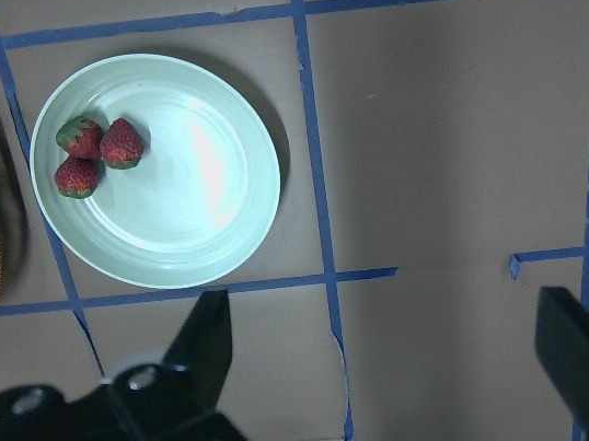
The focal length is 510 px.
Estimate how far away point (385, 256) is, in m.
0.469
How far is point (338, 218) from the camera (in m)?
0.455
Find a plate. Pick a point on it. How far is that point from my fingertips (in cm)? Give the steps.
Where the fingertips would meet: pixel (382, 300), depth ~ 15.9 cm
Plate: pixel (175, 221), depth ~ 44.5 cm
Forward = object depth - fingertip depth = 44.5 - 15.9 = 28.6 cm
Right of the fingertips ~ -15.9 cm
Down from the fingertips ~ 0.1 cm
Total distance = sqrt(forward**2 + right**2 + down**2) = sqrt(28.6**2 + (-15.9)**2 + 0.1**2) = 32.7 cm
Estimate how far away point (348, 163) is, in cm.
43.8
